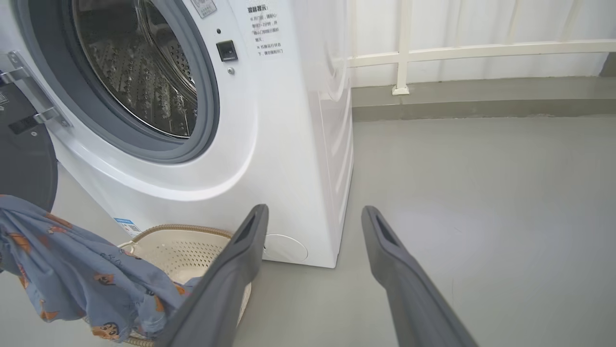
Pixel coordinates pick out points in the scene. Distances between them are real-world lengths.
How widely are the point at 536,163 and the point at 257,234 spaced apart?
0.896m

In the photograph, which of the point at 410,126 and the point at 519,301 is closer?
the point at 519,301

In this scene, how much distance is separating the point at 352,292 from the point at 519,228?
40.4 cm

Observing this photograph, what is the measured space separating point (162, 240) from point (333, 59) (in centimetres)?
52.5

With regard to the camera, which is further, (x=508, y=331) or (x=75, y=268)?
(x=508, y=331)

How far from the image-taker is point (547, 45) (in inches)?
31.27

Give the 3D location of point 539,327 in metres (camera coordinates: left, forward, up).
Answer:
(-0.384, 0.367, -0.257)

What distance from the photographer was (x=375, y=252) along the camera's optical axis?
0.086 m

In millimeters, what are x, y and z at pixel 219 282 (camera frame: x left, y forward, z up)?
(24, 66, -31)

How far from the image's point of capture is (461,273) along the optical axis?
46.2cm

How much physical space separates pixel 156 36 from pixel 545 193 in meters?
1.025

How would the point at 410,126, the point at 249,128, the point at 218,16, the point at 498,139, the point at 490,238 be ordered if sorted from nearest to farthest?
the point at 218,16 < the point at 249,128 < the point at 490,238 < the point at 498,139 < the point at 410,126

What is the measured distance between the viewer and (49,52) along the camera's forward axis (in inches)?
13.51

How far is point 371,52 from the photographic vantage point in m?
1.003

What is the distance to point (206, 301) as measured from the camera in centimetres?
6.0

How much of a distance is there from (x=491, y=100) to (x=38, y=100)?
1251mm

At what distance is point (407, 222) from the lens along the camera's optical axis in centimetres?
58.3

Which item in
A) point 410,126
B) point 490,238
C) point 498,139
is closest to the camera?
point 490,238

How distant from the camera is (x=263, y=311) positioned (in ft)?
1.549

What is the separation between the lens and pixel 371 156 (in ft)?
2.708

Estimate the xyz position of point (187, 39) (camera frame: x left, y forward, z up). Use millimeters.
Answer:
(137, 273, 153)

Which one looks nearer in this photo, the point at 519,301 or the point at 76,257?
the point at 76,257

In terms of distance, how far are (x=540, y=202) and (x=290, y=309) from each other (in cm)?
63.8
